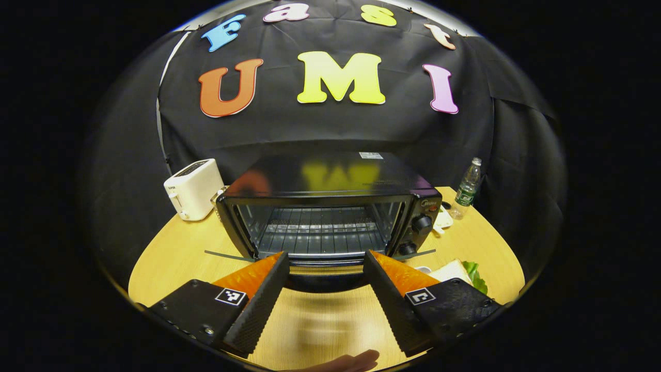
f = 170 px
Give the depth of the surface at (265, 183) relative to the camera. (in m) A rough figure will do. It's about 0.22 m away.
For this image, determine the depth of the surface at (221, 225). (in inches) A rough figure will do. It's roughly 15 in from the lens.
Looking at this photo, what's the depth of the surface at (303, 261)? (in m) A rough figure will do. It's about 0.25 m away.
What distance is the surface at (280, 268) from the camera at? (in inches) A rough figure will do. The surface at (280, 268) sits about 5 in away.
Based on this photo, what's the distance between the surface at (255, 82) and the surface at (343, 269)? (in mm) Around 691 mm, point to point.
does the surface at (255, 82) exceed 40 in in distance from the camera No.
